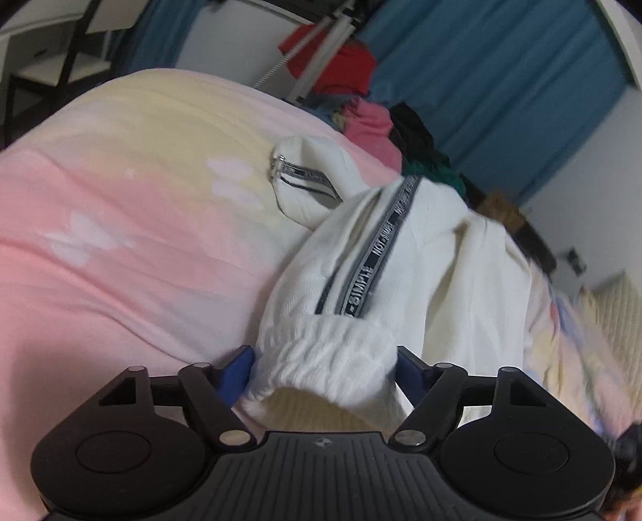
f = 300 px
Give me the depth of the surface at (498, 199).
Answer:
62.3 in
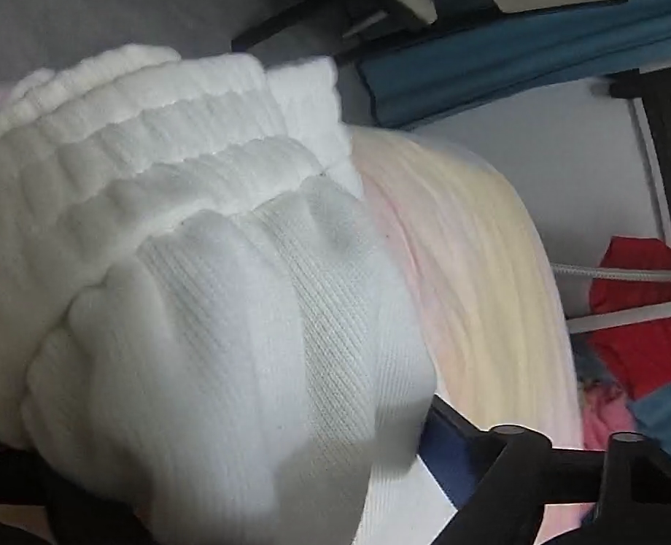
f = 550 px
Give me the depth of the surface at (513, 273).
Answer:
21.0 in
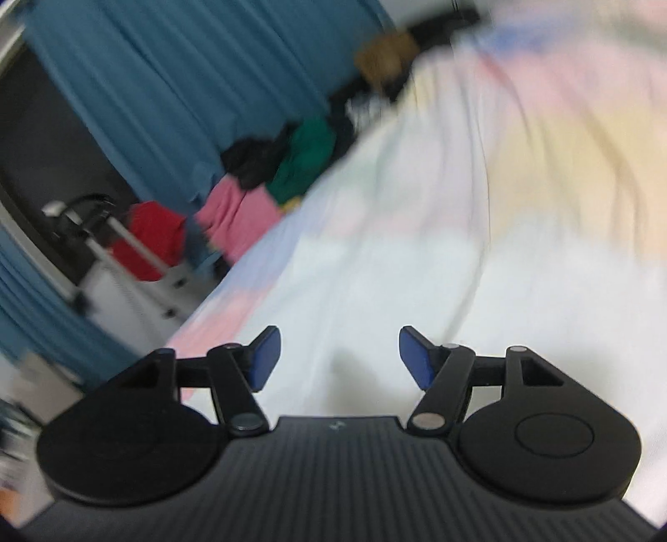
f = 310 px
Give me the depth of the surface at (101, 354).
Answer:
56.0 in
